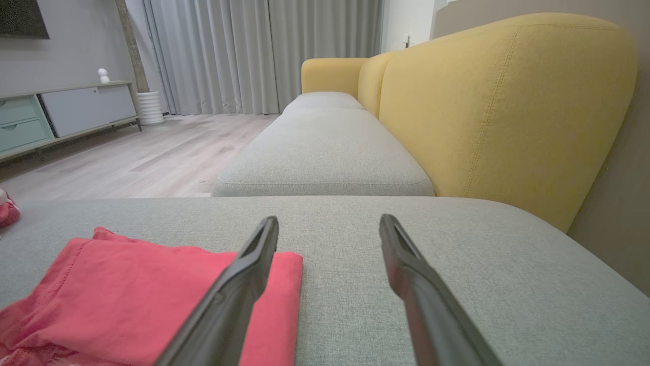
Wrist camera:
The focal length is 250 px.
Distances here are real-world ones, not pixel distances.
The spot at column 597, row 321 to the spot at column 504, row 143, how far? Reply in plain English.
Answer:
The vector from the spot at column 597, row 321 to the spot at column 504, row 143 has a length of 36.7 cm.
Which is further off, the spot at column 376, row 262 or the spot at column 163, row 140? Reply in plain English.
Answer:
Of the two, the spot at column 376, row 262 and the spot at column 163, row 140, the farther is the spot at column 163, row 140.
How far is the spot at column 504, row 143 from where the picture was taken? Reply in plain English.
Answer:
The estimated depth of the spot at column 504, row 143 from the camera is 48.2 cm.
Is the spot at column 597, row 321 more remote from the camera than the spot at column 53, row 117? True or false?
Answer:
false
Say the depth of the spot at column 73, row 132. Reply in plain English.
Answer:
Looking through the camera, the spot at column 73, row 132 is about 188.9 cm away.
